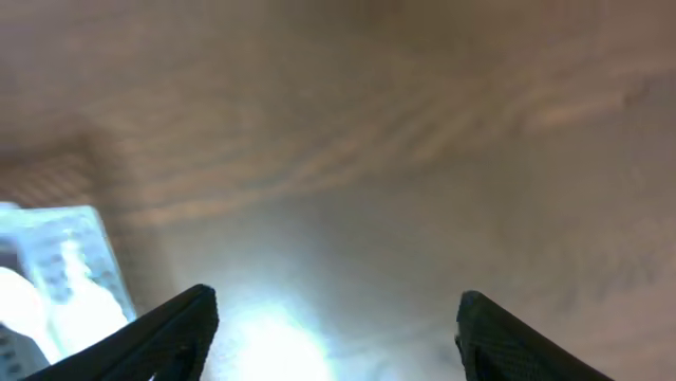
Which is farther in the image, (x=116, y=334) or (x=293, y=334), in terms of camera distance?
(x=293, y=334)

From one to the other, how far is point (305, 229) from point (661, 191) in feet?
1.117

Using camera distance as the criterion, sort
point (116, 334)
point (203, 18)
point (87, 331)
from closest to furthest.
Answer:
point (116, 334), point (87, 331), point (203, 18)

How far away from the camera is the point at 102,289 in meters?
0.293

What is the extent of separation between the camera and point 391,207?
1.051ft

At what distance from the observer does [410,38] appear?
0.311 metres

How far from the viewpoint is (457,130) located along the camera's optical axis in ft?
1.040

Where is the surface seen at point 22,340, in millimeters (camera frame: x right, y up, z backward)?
(-284, -137, -310)

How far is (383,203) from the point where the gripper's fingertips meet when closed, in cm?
23.1

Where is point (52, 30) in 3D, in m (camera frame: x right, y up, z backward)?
(-0.253, 0.142, -0.304)

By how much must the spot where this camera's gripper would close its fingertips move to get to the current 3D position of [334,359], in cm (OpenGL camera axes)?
(0.0, -12.9, -23.3)

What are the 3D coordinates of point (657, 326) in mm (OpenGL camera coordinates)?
(315, -134, -332)

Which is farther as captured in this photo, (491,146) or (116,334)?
(491,146)

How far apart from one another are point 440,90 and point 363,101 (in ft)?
0.235

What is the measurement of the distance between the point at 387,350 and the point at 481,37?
0.306 meters

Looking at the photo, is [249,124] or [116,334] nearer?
[116,334]

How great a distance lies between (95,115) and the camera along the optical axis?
31.0 centimetres

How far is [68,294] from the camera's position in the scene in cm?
25.3

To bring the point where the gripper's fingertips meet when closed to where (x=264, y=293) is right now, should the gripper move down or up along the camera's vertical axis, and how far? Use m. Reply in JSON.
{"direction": "down", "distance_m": 0.064}

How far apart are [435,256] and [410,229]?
0.036m

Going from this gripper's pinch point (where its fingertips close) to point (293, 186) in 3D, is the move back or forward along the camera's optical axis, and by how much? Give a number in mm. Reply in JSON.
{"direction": "forward", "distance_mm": 223}

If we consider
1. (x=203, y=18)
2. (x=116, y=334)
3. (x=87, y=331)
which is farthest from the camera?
(x=203, y=18)

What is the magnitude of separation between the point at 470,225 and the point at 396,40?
184mm

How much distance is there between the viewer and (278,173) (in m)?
0.316

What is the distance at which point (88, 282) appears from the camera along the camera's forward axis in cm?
27.8

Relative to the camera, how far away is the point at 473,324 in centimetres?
9.0

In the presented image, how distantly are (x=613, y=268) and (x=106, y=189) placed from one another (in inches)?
19.15
